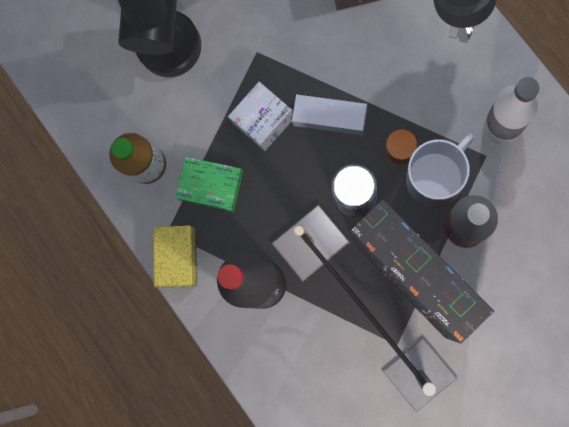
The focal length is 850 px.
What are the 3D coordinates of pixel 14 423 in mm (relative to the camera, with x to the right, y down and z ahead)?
(-723, 564, 2301)

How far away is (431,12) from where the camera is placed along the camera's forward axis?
137.7 cm

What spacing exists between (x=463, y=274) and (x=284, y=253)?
0.283 metres

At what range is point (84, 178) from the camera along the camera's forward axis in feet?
4.622

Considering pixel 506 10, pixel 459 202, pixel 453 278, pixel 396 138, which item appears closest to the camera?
pixel 453 278

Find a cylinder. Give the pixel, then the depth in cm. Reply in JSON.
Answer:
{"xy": [401, 146], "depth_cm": 131.2}

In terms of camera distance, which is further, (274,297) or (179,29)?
(179,29)

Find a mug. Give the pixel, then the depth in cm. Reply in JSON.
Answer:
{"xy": [438, 172], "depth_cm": 134.1}

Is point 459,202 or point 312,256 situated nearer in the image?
point 459,202

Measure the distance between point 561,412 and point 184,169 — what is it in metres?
0.695

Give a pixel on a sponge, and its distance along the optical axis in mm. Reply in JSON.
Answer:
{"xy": [174, 256], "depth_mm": 1336}

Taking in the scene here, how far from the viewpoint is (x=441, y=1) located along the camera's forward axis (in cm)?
105.0

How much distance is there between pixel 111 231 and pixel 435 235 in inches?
48.26

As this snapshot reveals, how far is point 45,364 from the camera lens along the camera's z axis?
2.311 meters

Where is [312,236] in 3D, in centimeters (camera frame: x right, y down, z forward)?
(4.4, 3.6, 134.0)

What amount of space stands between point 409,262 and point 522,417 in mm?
388

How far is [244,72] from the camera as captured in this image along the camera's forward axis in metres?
1.400

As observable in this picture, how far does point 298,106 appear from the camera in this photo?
1346mm

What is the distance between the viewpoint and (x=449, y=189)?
133.6 cm

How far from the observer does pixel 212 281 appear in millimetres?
1365

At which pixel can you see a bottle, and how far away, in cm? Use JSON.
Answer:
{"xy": [471, 221], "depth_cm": 116.1}
